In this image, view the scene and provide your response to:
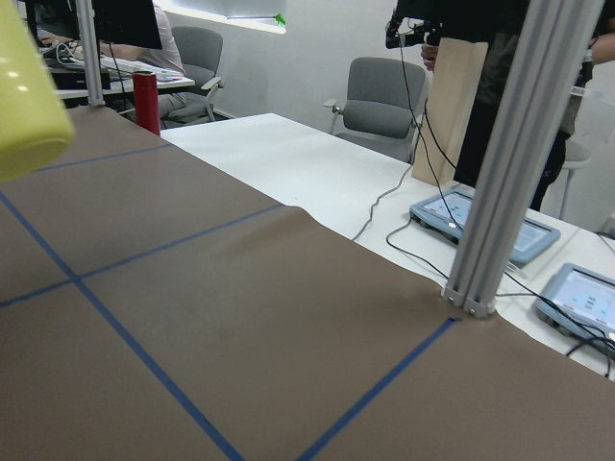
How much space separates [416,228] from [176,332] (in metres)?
0.688

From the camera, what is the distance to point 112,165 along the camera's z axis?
37.93 inches

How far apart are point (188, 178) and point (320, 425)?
641 mm

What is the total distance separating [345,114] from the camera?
2.697 metres

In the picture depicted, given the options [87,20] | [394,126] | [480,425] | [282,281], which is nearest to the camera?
[480,425]

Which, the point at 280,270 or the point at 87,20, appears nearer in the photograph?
the point at 280,270

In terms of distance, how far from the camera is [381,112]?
8.618 ft

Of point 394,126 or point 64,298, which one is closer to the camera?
point 64,298

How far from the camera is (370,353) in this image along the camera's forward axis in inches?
21.47

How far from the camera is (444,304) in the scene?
64.2cm

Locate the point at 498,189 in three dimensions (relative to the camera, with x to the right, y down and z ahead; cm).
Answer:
(23.3, -4.8, 54.6)

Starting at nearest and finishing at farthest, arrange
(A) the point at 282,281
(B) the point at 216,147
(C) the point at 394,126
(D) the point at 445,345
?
(D) the point at 445,345, (A) the point at 282,281, (B) the point at 216,147, (C) the point at 394,126

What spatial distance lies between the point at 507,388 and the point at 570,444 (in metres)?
0.080

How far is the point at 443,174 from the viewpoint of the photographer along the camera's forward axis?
1299mm

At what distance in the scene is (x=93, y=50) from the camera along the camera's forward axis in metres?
1.180

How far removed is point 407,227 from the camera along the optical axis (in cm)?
107.4

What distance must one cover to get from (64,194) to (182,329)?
45.1 cm

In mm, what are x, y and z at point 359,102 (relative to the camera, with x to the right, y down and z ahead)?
(308, -764, 2677)

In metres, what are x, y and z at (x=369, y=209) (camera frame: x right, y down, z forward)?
(0.156, -0.049, 1.138)

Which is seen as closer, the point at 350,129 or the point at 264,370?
the point at 264,370

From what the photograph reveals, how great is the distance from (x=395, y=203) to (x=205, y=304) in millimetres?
718

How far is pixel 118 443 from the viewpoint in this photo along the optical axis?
0.414 m

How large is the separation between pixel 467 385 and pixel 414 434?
0.336 ft
